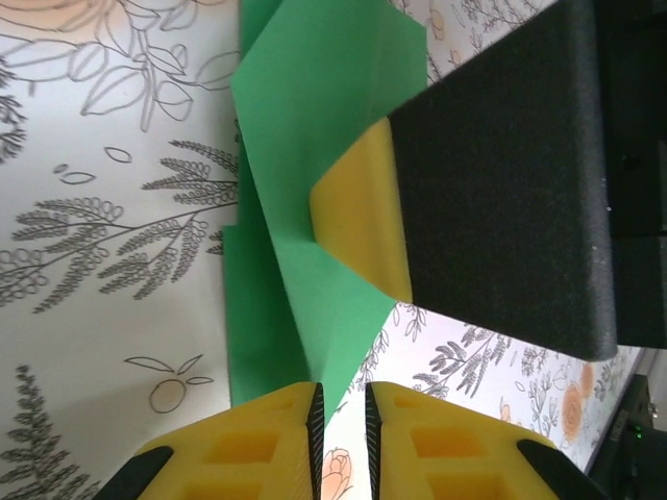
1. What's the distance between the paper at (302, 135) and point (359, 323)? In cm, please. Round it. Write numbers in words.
seven centimetres
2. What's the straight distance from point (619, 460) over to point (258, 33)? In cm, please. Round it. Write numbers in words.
forty-one centimetres
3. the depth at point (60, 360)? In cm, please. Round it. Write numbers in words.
eight centimetres
